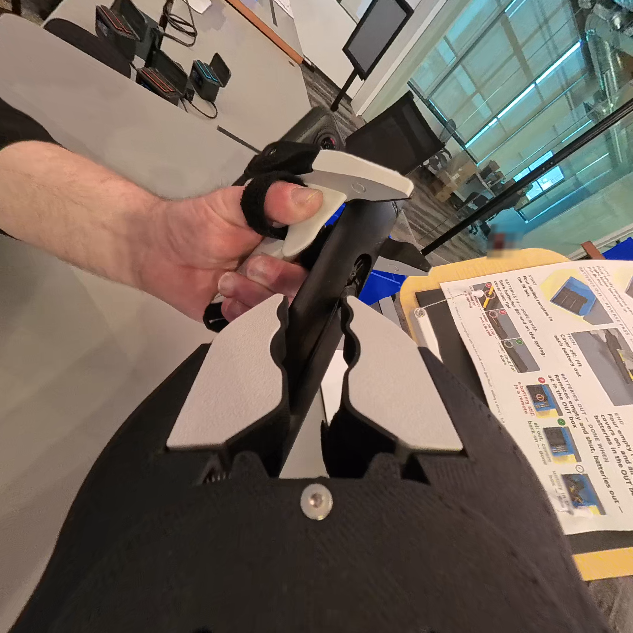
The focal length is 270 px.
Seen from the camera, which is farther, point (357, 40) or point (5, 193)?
point (357, 40)

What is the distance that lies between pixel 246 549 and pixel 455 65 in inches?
244.09

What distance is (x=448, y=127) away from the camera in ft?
15.928

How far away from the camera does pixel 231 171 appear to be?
0.530m

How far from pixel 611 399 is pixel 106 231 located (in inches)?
18.94

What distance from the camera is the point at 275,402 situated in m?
0.073

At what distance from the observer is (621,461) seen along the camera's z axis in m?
0.252

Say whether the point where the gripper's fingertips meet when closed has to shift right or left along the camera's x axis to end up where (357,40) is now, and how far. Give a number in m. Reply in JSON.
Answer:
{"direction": "right", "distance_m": 0.217}

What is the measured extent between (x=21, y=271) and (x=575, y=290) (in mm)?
621

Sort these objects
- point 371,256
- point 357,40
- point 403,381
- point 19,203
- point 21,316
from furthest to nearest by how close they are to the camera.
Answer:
1. point 357,40
2. point 21,316
3. point 19,203
4. point 371,256
5. point 403,381

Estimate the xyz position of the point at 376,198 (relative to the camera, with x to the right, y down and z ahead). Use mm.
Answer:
(31, -60, 135)

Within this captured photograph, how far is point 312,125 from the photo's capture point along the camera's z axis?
22.1 centimetres

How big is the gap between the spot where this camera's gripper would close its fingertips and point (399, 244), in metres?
0.082

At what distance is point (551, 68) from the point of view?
167.34 inches

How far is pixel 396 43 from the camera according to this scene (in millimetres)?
3905

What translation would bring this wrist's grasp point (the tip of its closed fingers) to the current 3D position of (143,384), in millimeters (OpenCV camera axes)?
(-179, 79, 131)

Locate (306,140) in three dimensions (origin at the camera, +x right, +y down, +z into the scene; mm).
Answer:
(-8, -148, 223)

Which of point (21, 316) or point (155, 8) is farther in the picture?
point (155, 8)

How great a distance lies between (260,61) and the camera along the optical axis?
112.8 cm

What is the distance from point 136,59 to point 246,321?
918 mm

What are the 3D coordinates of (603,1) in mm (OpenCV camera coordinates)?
(3493, -3838, 3232)

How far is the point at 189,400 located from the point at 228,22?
1.672 meters

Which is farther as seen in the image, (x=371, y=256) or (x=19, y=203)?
(x=19, y=203)

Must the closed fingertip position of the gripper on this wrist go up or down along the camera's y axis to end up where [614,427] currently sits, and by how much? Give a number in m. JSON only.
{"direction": "down", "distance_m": 0.119}

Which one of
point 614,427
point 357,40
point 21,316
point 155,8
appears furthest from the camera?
point 357,40

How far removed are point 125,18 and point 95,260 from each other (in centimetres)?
81.4

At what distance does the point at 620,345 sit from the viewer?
0.994 feet
